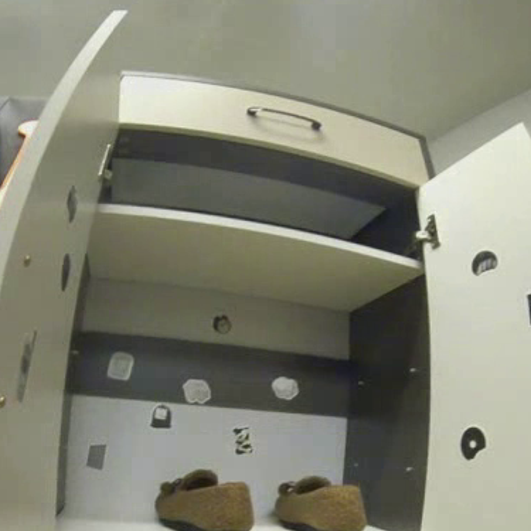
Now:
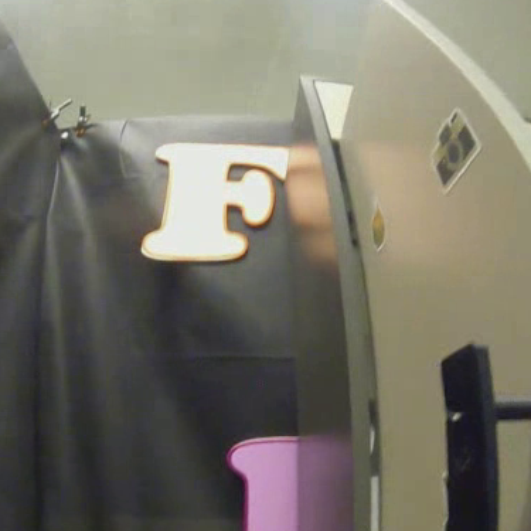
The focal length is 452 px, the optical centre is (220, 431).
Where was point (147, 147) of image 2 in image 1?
[15, 122]
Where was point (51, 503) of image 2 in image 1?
out of view
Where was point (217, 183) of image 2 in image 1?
hidden
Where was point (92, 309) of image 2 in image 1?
out of view
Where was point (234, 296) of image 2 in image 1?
hidden
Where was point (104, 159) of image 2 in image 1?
out of view
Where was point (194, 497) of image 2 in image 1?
out of view
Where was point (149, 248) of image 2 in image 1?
out of view
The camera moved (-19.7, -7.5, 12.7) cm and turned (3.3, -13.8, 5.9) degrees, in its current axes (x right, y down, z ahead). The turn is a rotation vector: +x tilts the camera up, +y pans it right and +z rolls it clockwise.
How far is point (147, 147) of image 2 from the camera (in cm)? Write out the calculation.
Match in image 1: (15, 122)
Lens distortion: too large to triangulate
Depth: about 68.1 cm
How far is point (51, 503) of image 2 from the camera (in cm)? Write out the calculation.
Match in image 1: out of view, so can't triangulate
Depth: about 61.7 cm
